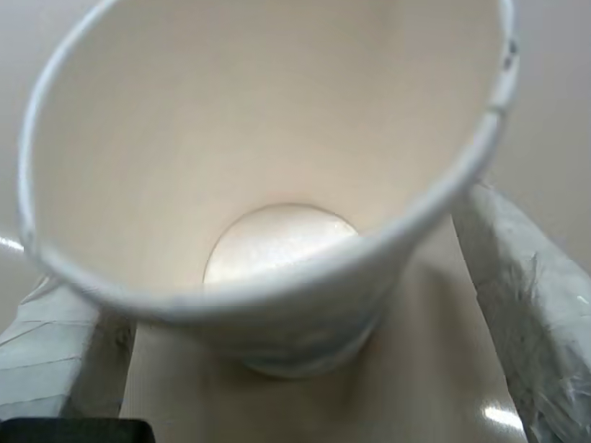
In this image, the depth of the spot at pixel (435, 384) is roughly 133 millimetres.
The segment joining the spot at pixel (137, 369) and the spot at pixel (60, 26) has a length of 164 millimetres.
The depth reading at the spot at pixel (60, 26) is 208 millimetres.
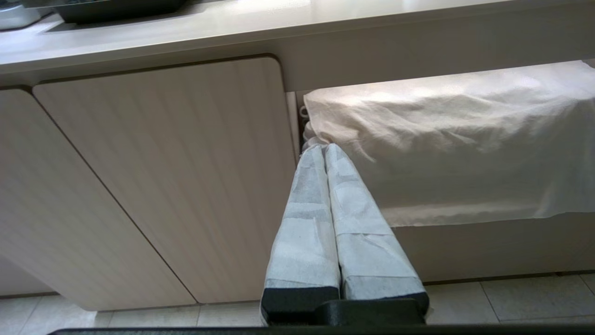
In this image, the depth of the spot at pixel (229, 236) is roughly 764 millimetres.
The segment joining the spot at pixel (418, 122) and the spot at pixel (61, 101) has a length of 731 millimetres.
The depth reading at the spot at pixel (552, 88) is 730 millimetres.
